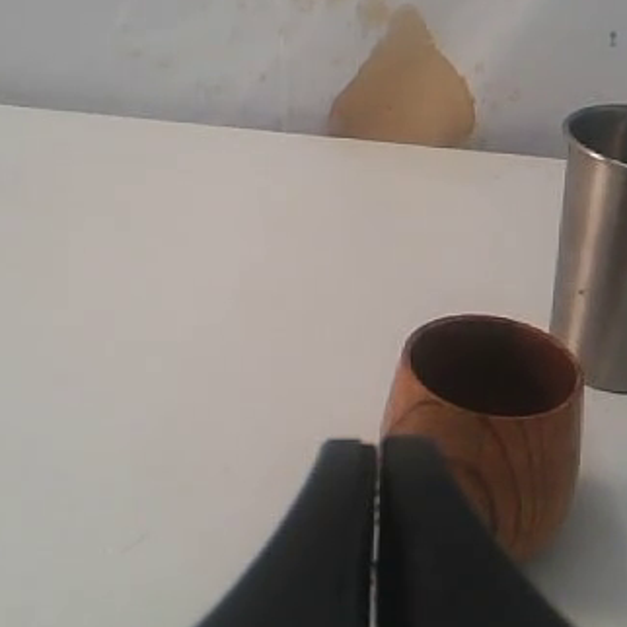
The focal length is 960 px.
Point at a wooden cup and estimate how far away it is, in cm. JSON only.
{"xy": [489, 427], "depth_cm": 31.8}
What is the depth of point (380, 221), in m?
0.62
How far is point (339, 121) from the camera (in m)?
0.76
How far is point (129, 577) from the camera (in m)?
0.35
